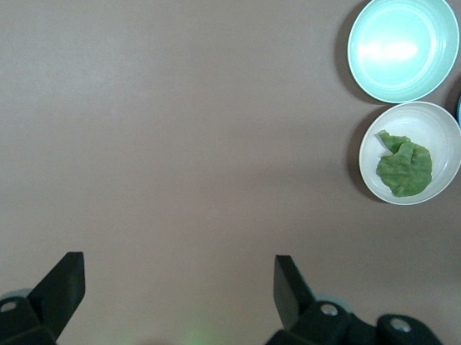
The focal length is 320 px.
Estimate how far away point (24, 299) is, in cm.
11.0
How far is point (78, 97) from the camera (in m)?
0.591
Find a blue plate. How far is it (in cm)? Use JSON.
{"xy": [403, 36], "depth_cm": 57.9}
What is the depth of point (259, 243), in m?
0.649
